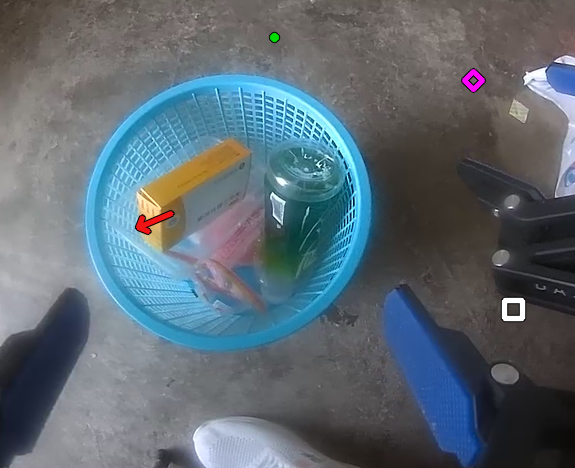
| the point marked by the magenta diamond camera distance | 62.2 centimeters |
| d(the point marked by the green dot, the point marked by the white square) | 57.8 centimeters |
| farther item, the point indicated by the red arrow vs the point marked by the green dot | the point marked by the green dot |
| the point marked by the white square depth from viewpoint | 52.8 centimeters |
